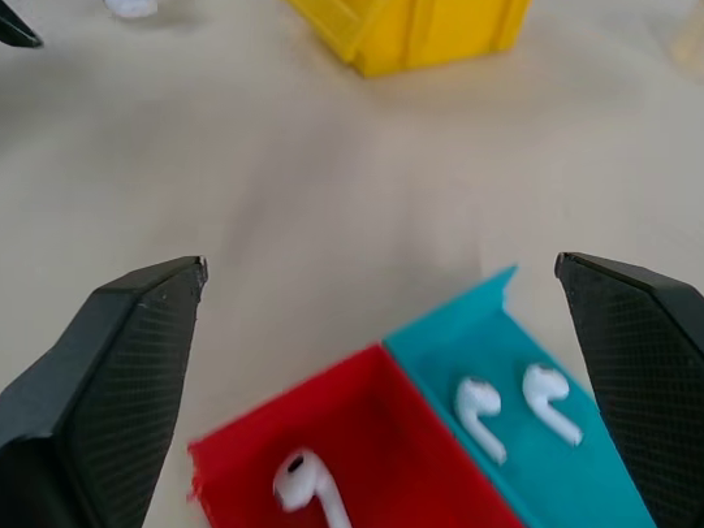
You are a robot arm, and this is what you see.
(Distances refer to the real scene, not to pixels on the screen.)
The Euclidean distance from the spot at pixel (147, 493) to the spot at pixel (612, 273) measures 8 centimeters.
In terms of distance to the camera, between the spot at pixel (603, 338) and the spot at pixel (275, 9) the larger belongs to the spot at pixel (275, 9).
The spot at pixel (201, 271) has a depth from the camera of 10 centimeters.
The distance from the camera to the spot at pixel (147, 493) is 7 centimeters.
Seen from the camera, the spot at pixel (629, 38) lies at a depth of 44 centimeters.
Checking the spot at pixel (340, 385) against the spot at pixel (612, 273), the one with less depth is the spot at pixel (612, 273).
